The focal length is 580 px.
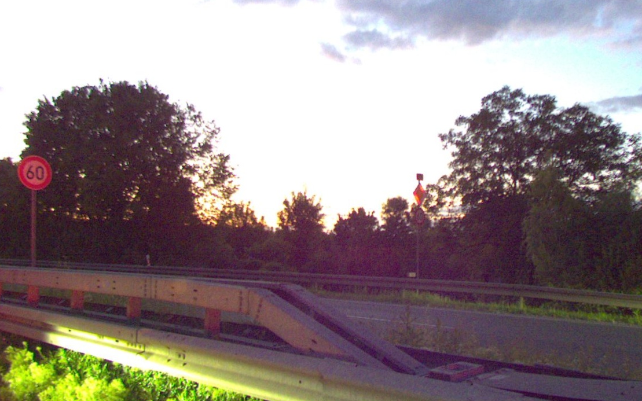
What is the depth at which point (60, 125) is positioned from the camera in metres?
39.6

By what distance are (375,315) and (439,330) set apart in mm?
3295

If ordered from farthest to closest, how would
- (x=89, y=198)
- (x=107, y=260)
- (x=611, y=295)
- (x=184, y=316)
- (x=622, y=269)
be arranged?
(x=107, y=260) > (x=89, y=198) > (x=622, y=269) > (x=611, y=295) > (x=184, y=316)

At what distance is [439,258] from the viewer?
35916 millimetres

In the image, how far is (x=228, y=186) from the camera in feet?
117

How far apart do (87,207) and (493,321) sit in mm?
26629

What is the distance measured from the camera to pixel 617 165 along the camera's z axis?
32.8 m

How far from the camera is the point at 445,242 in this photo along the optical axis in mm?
33933

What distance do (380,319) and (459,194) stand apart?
63.9 ft

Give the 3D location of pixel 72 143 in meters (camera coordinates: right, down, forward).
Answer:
(-15.16, -3.34, 36.49)

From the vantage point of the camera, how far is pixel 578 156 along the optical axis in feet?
101

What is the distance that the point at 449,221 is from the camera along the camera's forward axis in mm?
34571

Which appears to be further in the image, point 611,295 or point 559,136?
point 559,136

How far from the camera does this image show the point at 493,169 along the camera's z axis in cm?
3485

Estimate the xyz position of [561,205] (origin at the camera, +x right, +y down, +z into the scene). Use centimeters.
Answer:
(788, 17, 1852)

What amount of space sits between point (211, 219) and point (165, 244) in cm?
323

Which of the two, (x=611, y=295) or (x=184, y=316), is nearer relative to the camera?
(x=184, y=316)

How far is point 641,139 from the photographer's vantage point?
1808 centimetres

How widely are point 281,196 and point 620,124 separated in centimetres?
2348

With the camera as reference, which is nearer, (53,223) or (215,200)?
(215,200)

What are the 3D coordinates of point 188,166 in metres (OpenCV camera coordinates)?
(-7.82, -1.91, 34.96)

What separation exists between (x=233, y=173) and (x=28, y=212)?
680 inches

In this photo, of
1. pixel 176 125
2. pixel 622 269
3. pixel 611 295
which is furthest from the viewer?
pixel 176 125
